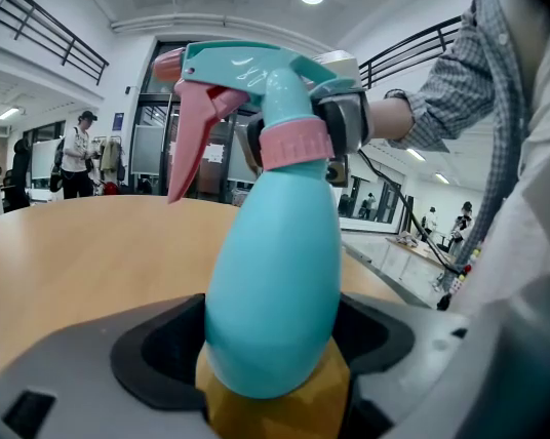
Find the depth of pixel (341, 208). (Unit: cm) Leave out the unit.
421.1

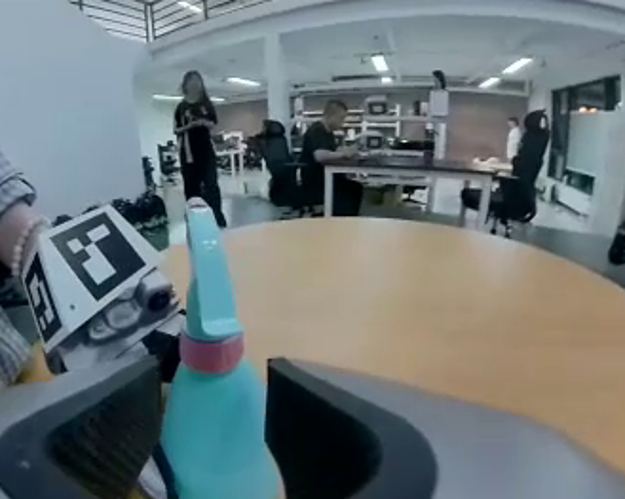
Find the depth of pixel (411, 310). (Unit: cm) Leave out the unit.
40.5

